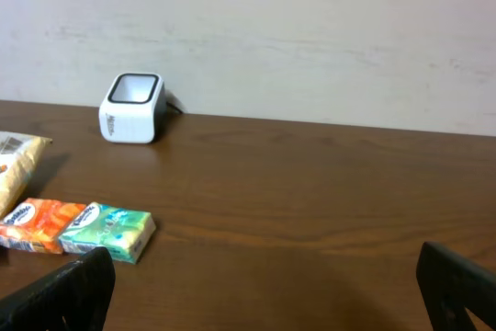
(1) Does aligning the hand with the green packet at [114, 228] involve moving right? Return a boolean.
Solution: false
(2) How far is the green packet at [114, 228] beyond where the jaws currently end, along the gripper axis (mm)?
Solution: ~162 millimeters
